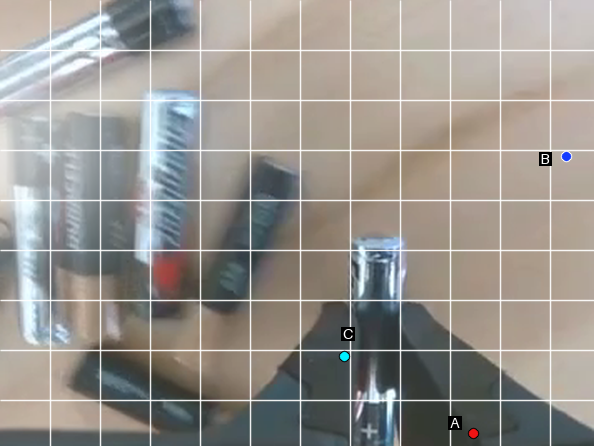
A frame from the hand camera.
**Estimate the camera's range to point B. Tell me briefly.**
Along the camera's viewing axis, point B is 0.110 m out.

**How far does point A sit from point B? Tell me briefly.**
Measured in 3D, the distance from point B to point A is 0.071 m.

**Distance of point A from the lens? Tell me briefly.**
In camera coordinates, point A has a depth of 0.061 m.

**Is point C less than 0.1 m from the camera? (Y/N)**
Y

